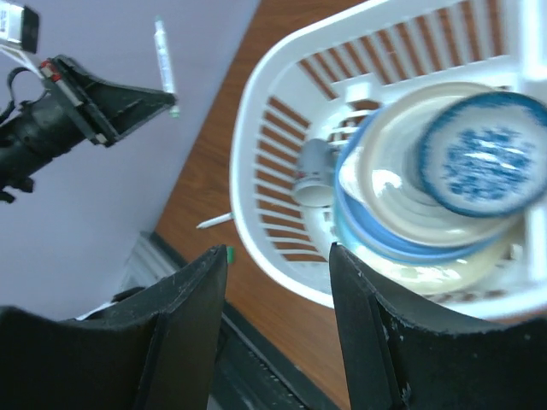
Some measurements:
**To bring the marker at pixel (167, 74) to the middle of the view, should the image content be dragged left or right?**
right

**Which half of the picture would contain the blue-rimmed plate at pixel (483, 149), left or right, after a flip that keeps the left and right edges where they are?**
right

